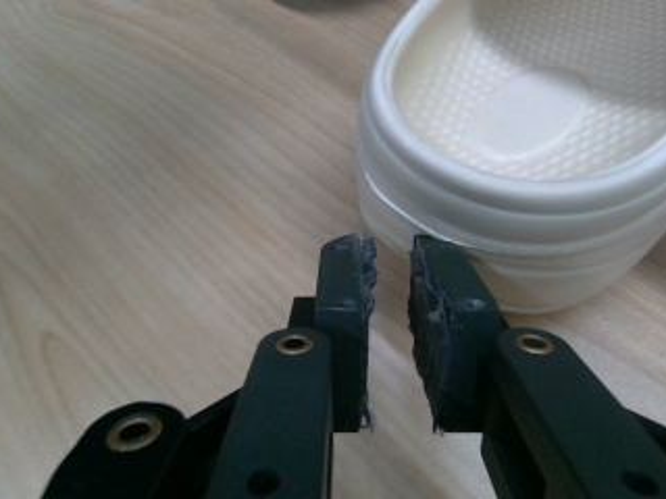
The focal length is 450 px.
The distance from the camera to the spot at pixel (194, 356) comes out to 0.149 meters.
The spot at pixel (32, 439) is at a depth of 0.145 meters.
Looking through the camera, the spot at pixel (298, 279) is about 0.155 meters away.
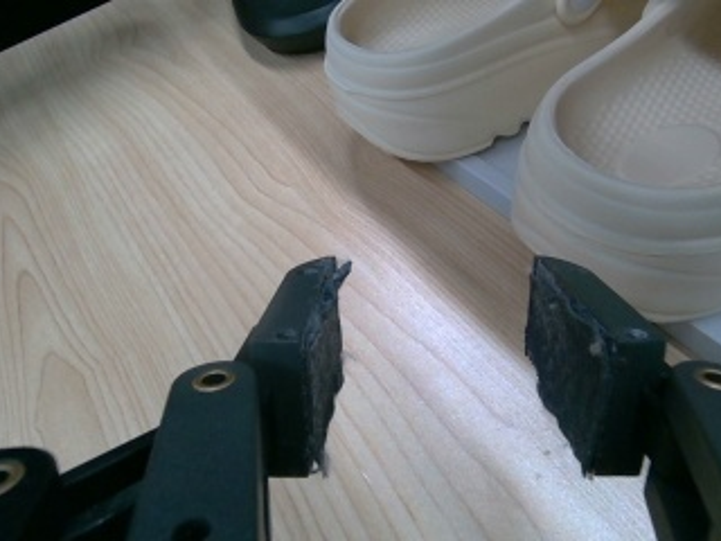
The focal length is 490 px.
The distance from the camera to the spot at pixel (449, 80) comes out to 0.186 meters.
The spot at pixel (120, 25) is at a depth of 0.396 meters.
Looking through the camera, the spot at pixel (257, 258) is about 0.225 meters away.
